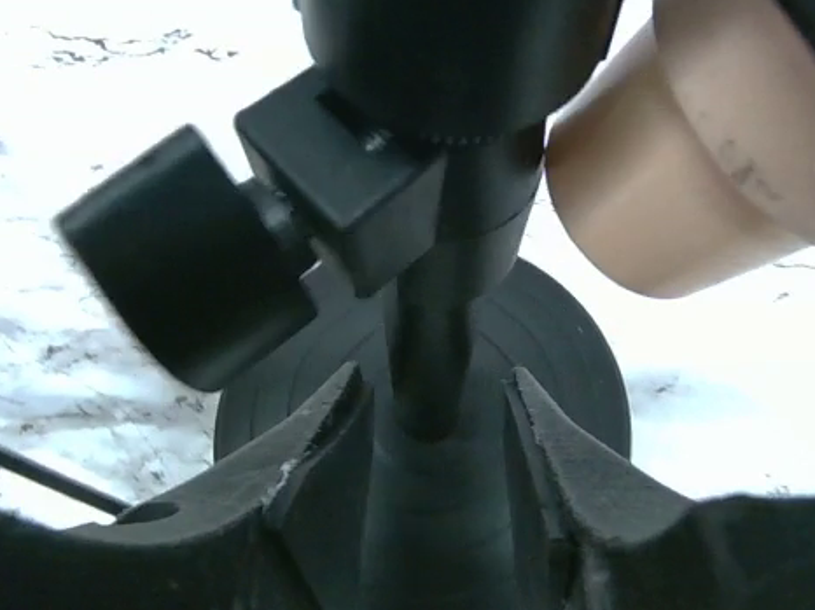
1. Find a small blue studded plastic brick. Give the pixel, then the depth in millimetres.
Not in the image
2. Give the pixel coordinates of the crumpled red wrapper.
No crumpled red wrapper in view
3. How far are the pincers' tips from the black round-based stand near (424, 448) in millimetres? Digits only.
36
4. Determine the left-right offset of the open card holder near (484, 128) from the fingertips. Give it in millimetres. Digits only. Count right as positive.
Not visible
